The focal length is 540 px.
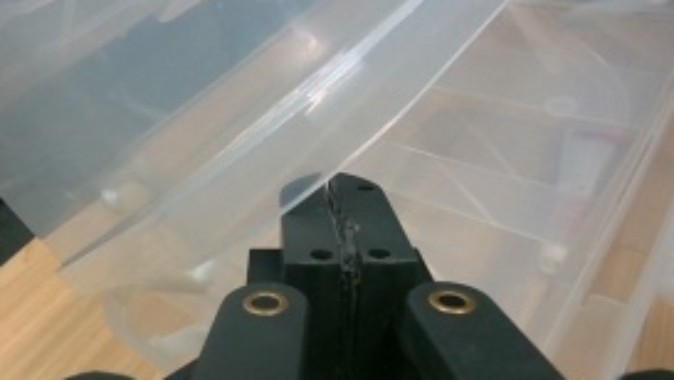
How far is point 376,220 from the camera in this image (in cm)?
10.2

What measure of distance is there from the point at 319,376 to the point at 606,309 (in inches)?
9.52

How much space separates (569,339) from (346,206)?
0.209 metres

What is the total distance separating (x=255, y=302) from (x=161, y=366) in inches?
10.09

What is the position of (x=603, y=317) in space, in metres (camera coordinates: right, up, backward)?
(0.134, -0.065, -0.281)

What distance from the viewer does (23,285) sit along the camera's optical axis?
1.225 feet

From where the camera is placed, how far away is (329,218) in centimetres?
10.6

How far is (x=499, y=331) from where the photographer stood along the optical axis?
0.073m

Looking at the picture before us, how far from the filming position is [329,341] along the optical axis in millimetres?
88

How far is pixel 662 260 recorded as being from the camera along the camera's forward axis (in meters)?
0.196

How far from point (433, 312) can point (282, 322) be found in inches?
0.84

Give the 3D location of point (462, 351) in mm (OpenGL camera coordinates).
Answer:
(16, -20, -68)

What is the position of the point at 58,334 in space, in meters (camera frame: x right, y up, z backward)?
(-0.185, -0.095, -0.333)

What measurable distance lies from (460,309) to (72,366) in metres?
0.311

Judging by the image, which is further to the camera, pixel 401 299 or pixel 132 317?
pixel 132 317

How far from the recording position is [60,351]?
0.322m

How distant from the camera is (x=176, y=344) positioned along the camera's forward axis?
31.1cm

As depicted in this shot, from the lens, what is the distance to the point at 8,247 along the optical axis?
1430 millimetres

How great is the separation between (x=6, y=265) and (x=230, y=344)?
408mm
